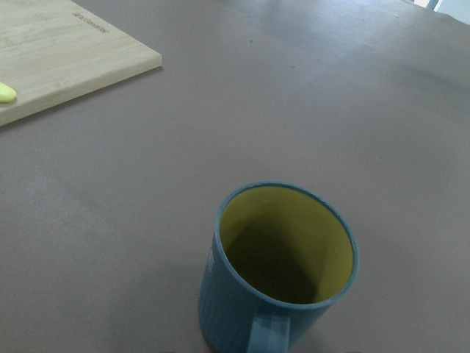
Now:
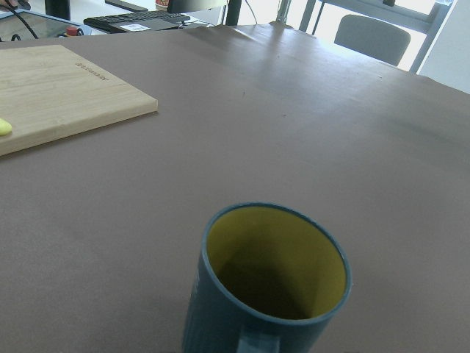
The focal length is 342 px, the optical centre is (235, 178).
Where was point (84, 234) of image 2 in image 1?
[98, 204]
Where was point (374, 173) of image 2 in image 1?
[384, 130]
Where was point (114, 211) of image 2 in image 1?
[126, 179]
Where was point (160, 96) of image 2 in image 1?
[163, 49]
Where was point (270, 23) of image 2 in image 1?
out of view
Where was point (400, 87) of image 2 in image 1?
[417, 28]
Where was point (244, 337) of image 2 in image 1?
[257, 319]
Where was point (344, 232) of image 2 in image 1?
[351, 194]
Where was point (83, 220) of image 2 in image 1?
[96, 189]
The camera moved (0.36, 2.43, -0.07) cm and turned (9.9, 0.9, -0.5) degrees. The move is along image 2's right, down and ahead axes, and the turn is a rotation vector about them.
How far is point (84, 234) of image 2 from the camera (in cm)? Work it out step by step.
Same point in image 1: (98, 204)
Lens distortion: small
With the camera's turn undone = (98, 204) rotated by (-9.9, -0.9, 0.5) degrees = (87, 264)
Disparity in y = 264 - 234 = 30 px
Pixels from centre = 264 - 178 = 86 px
Depth = (focal length · move down - pixels from centre · move ahead) / disparity = (342 · 2.43 - 86 · (-0.07)) / 30 = (831.06 - (-6.02)) / 30 = 837.08 / 30 = 27.9 cm
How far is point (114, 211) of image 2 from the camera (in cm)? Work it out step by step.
Same point in image 1: (126, 179)
Lens distortion: small
With the camera's turn undone = (126, 179) rotated by (-9.9, -0.9, 0.5) degrees = (118, 238)
Disparity in y = 238 - 211 = 27 px
Pixels from centre = 238 - 178 = 60 px
Depth = (focal length · move down - pixels from centre · move ahead) / disparity = (342 · 2.43 - 60 · (-0.07)) / 27 = (831.06 - (-4.2)) / 27 = 835.26 / 27 = 30.9 cm
